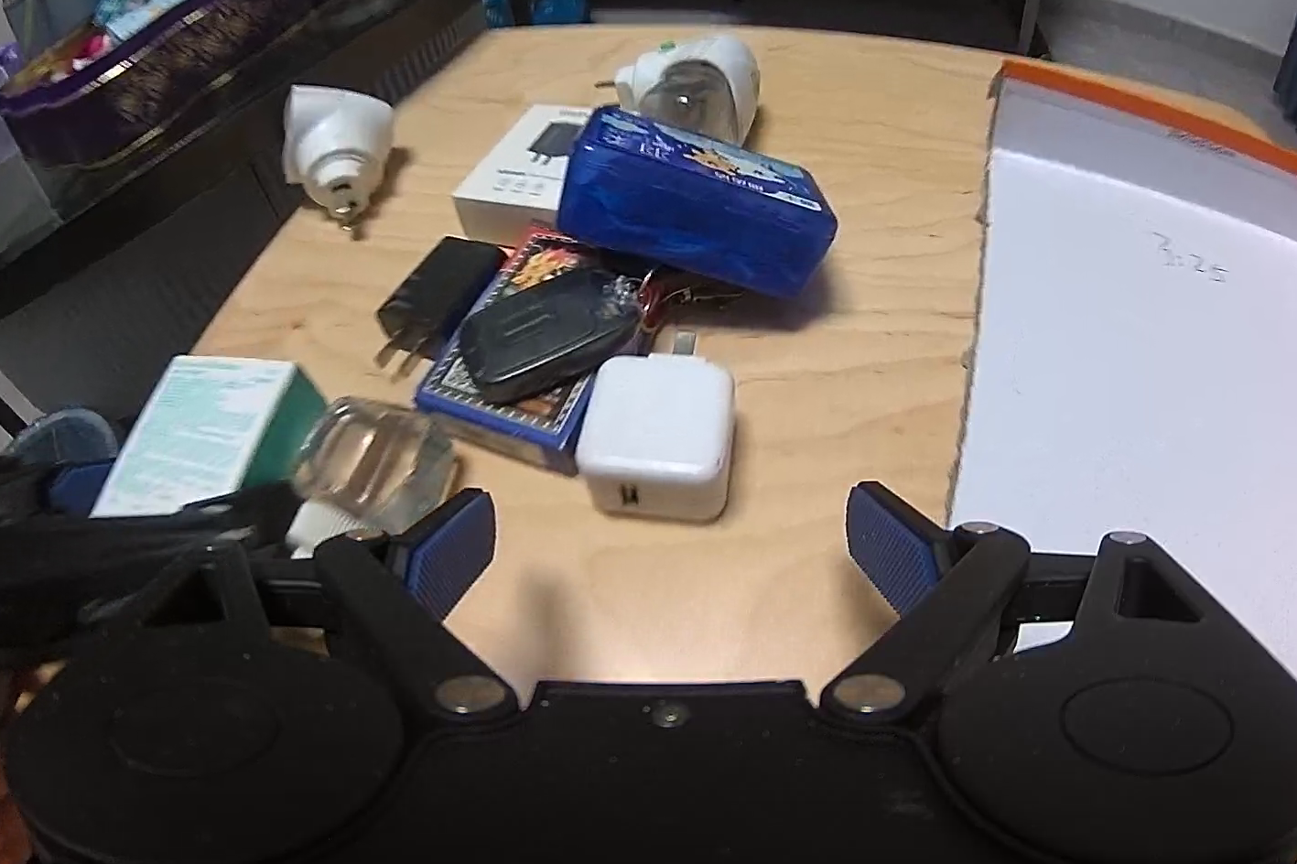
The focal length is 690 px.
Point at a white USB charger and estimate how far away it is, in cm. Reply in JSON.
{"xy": [657, 437], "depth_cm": 18.5}
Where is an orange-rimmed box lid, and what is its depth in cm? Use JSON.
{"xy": [1170, 351], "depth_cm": 21.4}
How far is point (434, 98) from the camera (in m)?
0.392
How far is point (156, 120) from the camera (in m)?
0.289
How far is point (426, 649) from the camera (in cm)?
6.2
